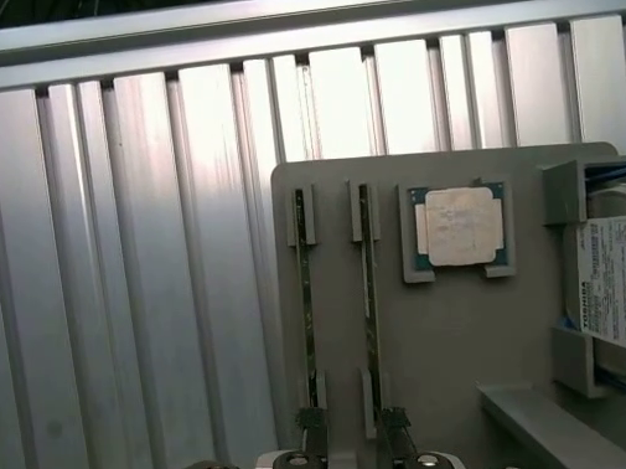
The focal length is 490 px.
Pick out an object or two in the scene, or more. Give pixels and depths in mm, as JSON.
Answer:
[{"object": "processor chip", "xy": [460, 223], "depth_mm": 275}, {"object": "ram", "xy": [367, 294], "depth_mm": 278}, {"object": "grey holder", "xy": [445, 370], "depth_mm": 287}]

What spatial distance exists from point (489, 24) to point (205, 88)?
0.581 feet

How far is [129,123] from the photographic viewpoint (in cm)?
30.4

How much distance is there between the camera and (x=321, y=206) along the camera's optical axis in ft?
0.953

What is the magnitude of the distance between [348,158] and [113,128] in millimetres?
147

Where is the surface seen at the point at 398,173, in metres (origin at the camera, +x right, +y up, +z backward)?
(0.051, 0.036, -0.291)

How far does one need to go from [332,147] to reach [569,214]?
0.455ft

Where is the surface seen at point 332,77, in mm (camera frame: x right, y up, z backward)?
(12, 95, -302)

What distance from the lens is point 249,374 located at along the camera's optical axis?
296mm

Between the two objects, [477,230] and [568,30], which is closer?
[477,230]

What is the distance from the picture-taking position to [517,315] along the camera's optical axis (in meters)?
0.286

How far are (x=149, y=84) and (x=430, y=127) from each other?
0.173 meters

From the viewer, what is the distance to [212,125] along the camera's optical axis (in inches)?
11.93

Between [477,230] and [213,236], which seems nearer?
[477,230]

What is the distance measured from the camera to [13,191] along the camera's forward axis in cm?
30.3

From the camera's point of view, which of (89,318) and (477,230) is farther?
(89,318)

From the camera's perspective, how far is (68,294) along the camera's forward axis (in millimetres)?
301

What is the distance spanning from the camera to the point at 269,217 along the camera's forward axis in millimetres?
300
